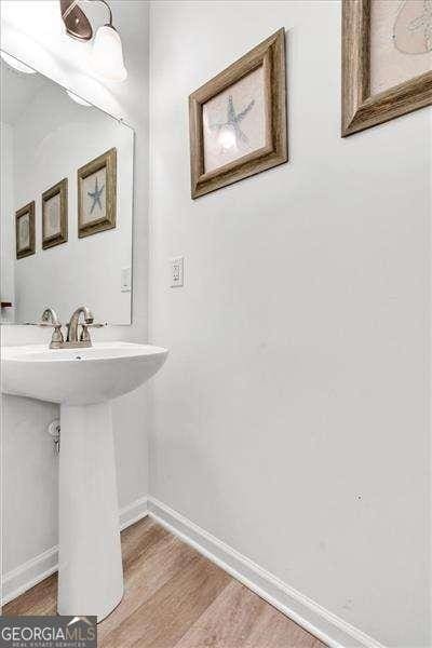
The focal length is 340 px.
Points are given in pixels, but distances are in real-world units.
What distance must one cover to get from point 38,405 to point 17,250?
1.63ft

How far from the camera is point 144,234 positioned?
1.42 meters

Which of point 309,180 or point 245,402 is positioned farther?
point 245,402

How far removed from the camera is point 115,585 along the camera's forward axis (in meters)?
1.01

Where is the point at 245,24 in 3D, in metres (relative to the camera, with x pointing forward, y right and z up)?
(1.06, 0.09, 0.94)

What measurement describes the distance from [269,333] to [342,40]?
78 centimetres

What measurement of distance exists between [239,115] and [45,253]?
78cm

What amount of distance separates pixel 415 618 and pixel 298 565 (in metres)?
0.30

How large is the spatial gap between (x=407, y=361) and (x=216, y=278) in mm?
635

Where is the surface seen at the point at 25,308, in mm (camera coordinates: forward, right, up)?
(1057, -596, 49)

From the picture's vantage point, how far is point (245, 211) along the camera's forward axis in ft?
3.54

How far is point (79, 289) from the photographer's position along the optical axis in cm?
121

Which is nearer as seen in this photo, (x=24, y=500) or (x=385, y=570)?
(x=385, y=570)

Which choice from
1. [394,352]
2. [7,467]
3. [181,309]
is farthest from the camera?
[181,309]

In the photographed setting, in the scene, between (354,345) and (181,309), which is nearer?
(354,345)

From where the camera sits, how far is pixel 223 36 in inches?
44.6

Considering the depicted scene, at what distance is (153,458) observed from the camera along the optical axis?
1.44m

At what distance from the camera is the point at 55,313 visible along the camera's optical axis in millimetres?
1106

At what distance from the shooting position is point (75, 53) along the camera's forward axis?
1151mm

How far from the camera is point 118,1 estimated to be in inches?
50.2

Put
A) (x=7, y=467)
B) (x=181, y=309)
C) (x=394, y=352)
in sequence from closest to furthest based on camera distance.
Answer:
(x=394, y=352) < (x=7, y=467) < (x=181, y=309)

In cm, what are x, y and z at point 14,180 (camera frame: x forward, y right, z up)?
(104, -62, 44)

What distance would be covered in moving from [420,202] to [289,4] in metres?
0.71
